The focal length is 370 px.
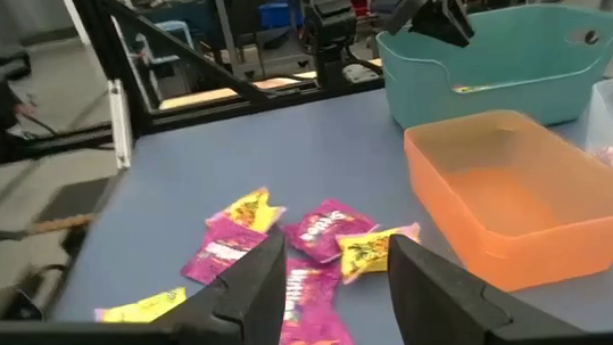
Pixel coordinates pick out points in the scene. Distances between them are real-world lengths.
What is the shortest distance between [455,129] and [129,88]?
0.520 meters

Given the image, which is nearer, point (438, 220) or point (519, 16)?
point (438, 220)

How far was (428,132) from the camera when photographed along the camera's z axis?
15.63 inches

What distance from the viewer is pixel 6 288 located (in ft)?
0.995

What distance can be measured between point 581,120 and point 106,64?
27.62 inches

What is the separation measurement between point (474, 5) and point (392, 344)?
458.4 cm

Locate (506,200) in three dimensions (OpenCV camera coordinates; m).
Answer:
(0.203, 0.029, 0.373)

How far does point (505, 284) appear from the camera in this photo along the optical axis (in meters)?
0.277

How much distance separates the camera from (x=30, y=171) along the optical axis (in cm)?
254.9

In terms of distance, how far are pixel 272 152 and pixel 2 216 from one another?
229.4cm

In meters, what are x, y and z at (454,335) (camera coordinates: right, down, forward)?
(0.028, 0.030, 0.068)

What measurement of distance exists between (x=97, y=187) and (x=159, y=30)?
1.950m

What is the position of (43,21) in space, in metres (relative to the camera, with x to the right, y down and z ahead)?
(-3.356, -1.931, 4.727)

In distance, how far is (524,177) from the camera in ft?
1.261

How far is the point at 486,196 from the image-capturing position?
1.258 ft

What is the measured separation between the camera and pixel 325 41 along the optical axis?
0.625m

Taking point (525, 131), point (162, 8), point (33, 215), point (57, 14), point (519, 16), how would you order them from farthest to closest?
point (57, 14) → point (162, 8) → point (33, 215) → point (519, 16) → point (525, 131)

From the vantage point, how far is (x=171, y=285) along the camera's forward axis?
344 mm

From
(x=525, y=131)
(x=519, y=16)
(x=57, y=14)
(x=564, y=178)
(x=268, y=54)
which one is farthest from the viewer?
(x=57, y=14)

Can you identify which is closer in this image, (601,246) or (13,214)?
(601,246)

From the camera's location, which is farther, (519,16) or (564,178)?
(519,16)

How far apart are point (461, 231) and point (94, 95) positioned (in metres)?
4.008

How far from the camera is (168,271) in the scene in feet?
1.185
